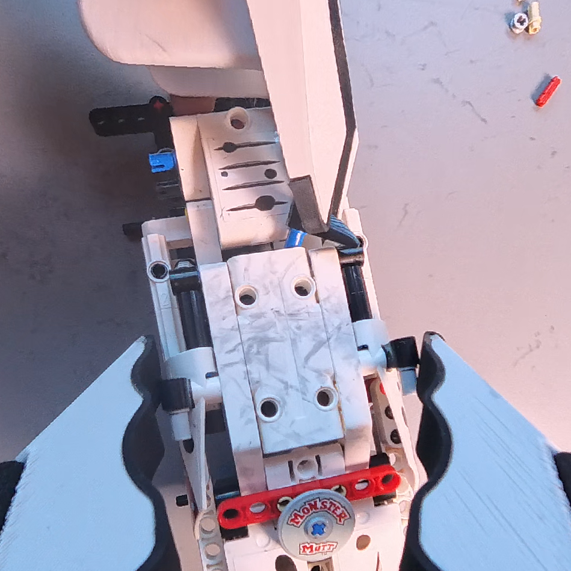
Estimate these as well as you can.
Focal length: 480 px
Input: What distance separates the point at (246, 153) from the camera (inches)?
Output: Roughly 6.1in from the viewpoint.
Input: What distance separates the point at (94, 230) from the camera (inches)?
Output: Roughly 8.6in from the viewpoint.
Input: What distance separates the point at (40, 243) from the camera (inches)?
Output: Roughly 8.4in from the viewpoint.
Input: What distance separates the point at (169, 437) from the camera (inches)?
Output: Roughly 8.1in from the viewpoint.
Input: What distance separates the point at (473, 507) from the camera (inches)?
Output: Roughly 2.9in from the viewpoint.
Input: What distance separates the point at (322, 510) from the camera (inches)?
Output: Roughly 4.9in from the viewpoint.
